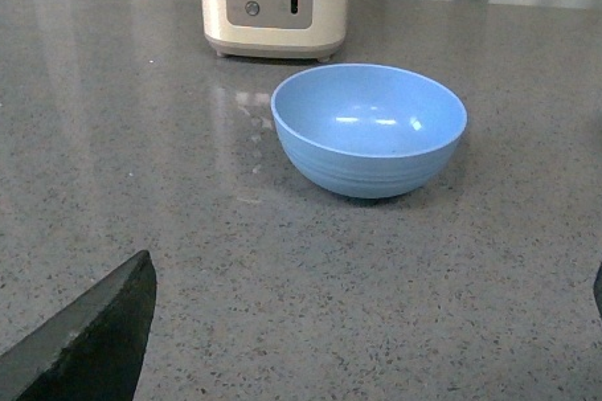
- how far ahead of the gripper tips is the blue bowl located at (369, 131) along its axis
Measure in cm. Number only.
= 30.3
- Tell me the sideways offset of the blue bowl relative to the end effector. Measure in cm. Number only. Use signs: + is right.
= +3.1
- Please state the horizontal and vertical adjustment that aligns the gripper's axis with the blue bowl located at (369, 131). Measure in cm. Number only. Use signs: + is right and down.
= (+3.1, +12.4)
